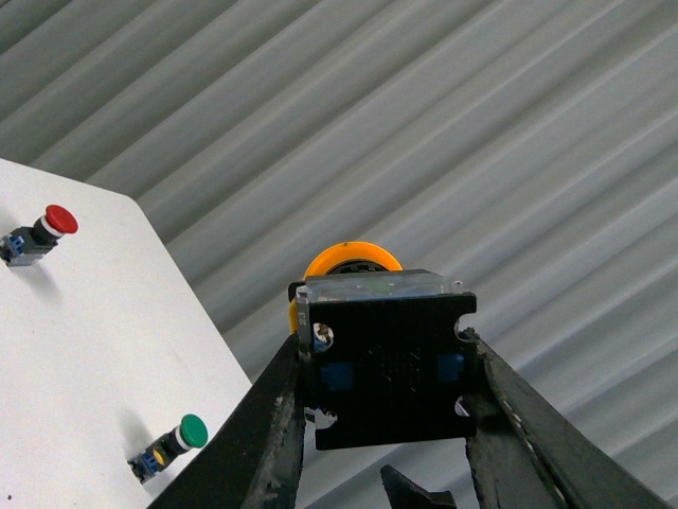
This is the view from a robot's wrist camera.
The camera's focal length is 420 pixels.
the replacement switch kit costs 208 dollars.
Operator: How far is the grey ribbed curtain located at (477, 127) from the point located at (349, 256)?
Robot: My estimate is 0.906 metres.
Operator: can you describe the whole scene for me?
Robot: a dark gripper reaches into view with a black, boxy object that has an orange-yellow ring behind it. on the left is a white surface with a red push button and a green push button lying on it. the background is covered by grey ribbed material running diagonally.
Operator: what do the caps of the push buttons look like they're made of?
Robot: they look like they're made of plastic.
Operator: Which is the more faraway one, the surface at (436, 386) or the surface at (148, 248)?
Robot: The surface at (148, 248) lies farther out.
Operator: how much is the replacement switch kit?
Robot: it costs 208 dollars.
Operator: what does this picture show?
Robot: it shows a gripper with a black boxy object in front of a grey ribbed backdrop, next to a white surface with a red and a green push button on it.
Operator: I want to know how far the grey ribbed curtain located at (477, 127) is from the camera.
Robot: About 0.939 metres from the camera.
